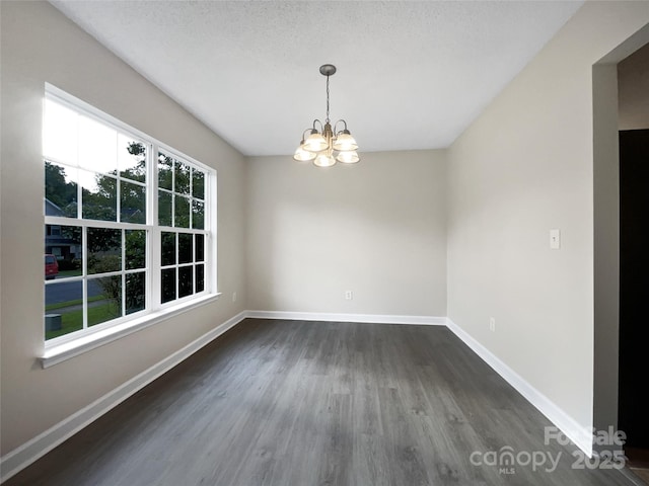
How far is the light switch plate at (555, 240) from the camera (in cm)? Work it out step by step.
Edges: (554, 229), (554, 249)
Actual size: about 13.7 cm
Size in pixels = 249 - 229 = 20 px
Focal length: about 270 px
Distance from the camera = focal length * actual size / size in pixels = 270 * 13.7 / 20 = 184.9 cm
